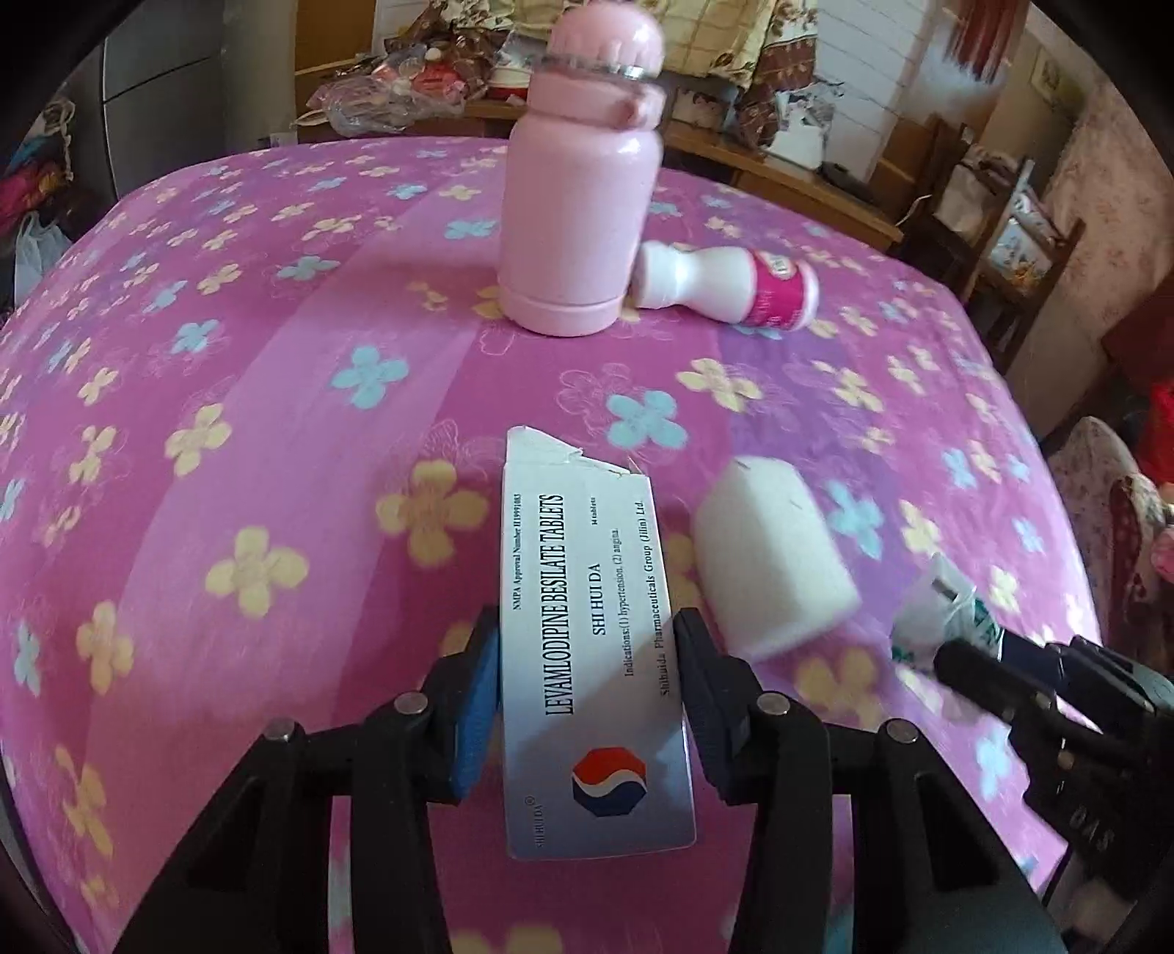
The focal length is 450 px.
Q: Tell me if the tablet box located at 588,617 is wider than 10 centimetres. Reply YES or NO.
A: NO
Q: What's the depth to the tablet box located at 588,617 (cm)? A rough figure will do. Answer in a sentence.
A: The camera sees the tablet box located at 588,617 at a depth of 11 centimetres.
